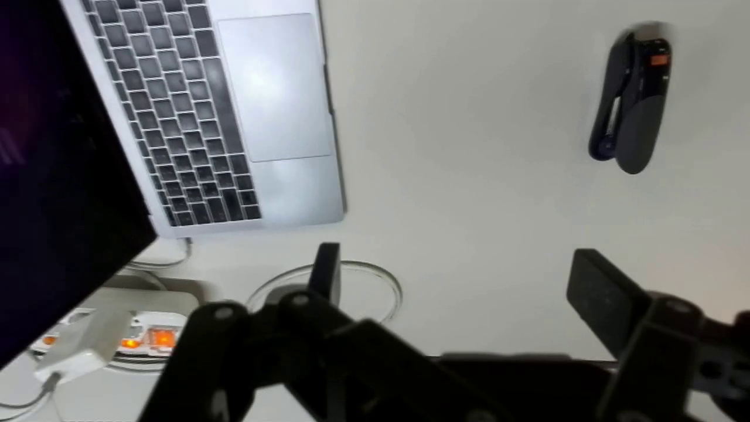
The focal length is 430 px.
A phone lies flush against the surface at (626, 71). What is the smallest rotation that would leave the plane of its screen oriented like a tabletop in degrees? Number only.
80
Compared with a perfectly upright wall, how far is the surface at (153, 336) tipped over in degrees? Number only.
80
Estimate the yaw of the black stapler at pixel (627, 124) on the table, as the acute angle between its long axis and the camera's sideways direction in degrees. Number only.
86
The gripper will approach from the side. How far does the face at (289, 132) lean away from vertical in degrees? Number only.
90
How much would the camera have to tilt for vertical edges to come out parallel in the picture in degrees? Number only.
57
